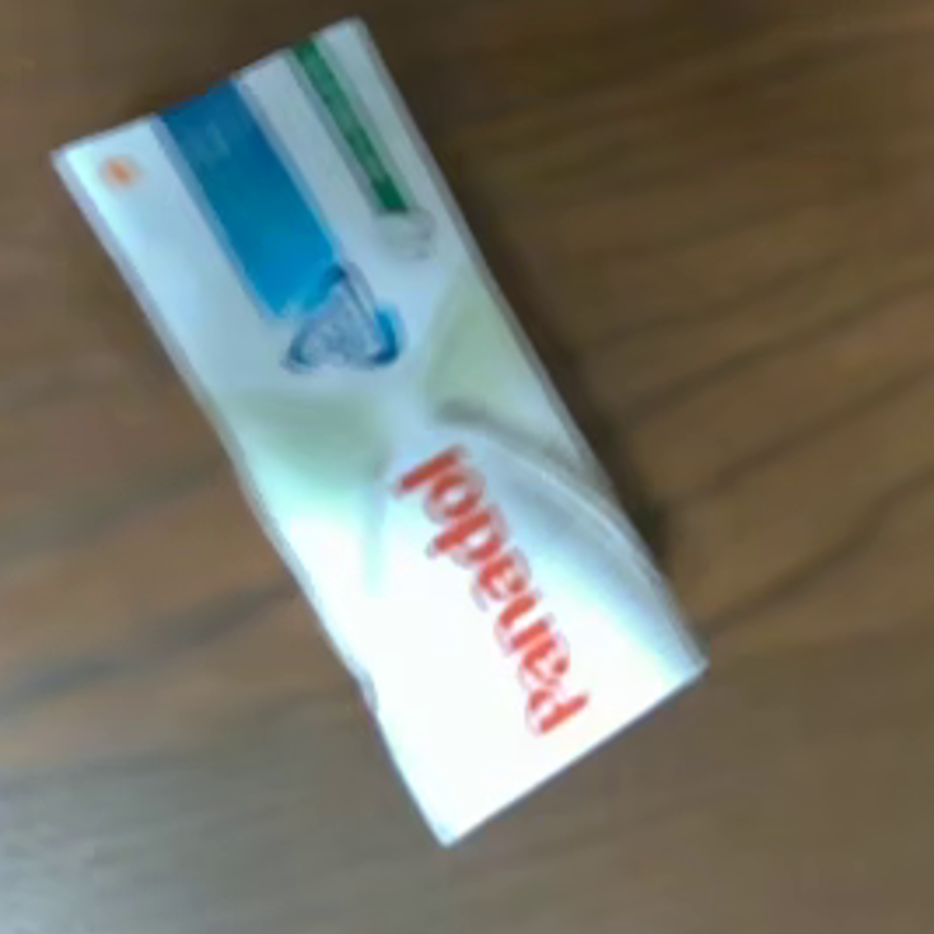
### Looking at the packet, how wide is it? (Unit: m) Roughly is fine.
My estimate is 0.05 m.

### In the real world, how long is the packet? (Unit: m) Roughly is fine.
It's about 0.12 m long.

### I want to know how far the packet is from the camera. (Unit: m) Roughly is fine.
That's 0.17 m.

